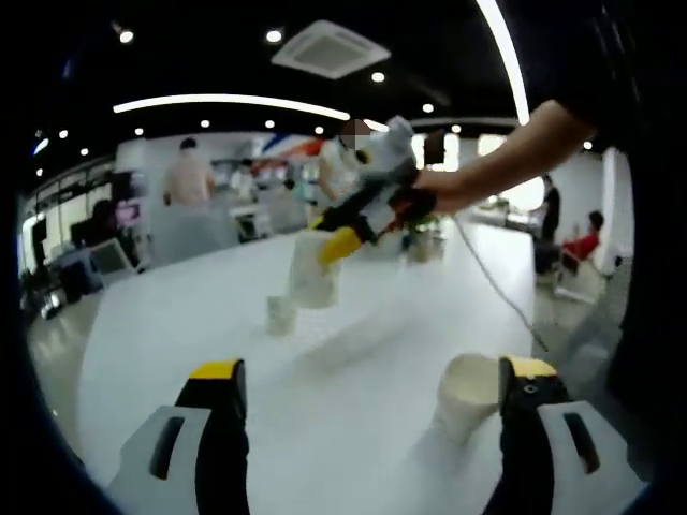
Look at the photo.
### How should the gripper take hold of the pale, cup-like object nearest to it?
Gently, by its sides.

### distance from camera to pixel [520, 385], in cm?
7

### whats closer to the camera pixel [236, 144] or pixel [321, 136]
pixel [236, 144]

### If you stretched a string from the white table at pixel [354, 354] straight to pixel [247, 346], how long would it be, in cm?
20

### depth from camera for the white table at pixel [354, 354]
(in cm)
37

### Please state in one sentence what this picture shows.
The picture shows a wide-angle view from a gripper over a pale work surface in a busy indoor room, with a person's arm extending in from the right.

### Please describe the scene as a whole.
The view is a blurred, fisheye image of an open indoor space with a dark ceiling, curved strip lights and small round lights. In the foreground, two gripper fingers with yellow tips extend over a white surface holding pale objects, while a hand holds a grey, black and yellow device above it. Several people, along with chairs and desks, are visible in the background.

